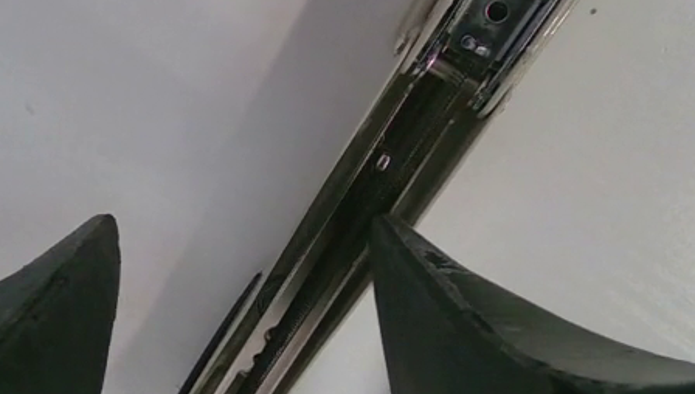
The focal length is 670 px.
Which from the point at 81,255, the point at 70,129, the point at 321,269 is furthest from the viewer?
the point at 70,129

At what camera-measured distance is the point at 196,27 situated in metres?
0.168

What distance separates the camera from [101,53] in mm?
173

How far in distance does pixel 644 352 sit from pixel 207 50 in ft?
0.410

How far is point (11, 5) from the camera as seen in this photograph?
0.171m

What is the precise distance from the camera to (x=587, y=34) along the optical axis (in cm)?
15.9

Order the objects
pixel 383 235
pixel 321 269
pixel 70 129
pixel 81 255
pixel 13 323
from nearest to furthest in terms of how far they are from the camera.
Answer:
pixel 13 323 < pixel 81 255 < pixel 383 235 < pixel 321 269 < pixel 70 129

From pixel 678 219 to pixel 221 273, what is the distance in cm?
12.0

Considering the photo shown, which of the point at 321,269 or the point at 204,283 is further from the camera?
the point at 204,283

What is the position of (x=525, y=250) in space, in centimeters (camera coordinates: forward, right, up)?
(18.2, 4.5, -1.3)

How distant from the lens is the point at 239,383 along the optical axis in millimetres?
178

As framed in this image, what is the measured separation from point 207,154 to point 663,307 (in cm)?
12.5

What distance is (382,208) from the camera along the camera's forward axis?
0.501 ft

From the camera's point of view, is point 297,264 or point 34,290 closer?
point 34,290

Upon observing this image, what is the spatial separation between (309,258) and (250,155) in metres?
0.037

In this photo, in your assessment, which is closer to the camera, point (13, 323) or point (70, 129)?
point (13, 323)

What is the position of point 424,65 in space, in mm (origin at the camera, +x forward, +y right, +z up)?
(138, 15, 27)

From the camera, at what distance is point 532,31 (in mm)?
134

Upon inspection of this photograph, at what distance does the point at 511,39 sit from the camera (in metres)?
0.135

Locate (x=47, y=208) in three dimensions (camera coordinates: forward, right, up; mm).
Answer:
(195, -92, -4)

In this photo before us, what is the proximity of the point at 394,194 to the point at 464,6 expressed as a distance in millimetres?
43

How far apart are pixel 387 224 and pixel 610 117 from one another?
6.5cm

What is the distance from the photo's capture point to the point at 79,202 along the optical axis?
7.58 inches
